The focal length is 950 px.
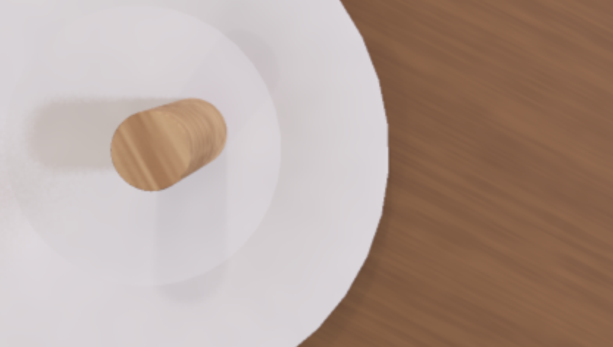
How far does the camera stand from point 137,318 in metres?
0.361

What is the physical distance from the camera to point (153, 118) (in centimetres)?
29.8

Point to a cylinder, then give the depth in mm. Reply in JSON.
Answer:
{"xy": [168, 143], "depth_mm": 299}

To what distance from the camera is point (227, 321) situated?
1.161ft

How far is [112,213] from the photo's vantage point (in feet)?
1.183

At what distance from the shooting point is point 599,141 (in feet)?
1.103

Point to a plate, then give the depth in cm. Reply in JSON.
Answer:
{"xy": [52, 103], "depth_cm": 35.7}

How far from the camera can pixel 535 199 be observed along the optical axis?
13.48 inches
